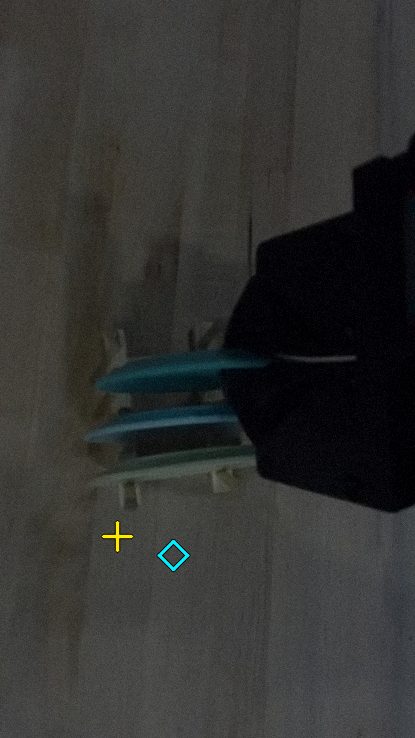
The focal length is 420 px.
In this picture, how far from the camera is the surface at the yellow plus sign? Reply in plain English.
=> Roughly 12.0 in from the viewpoint.
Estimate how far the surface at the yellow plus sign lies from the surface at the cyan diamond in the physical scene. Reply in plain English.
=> The distance is about 1.7 in.
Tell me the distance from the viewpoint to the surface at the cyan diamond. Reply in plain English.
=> Around 12.2 in.
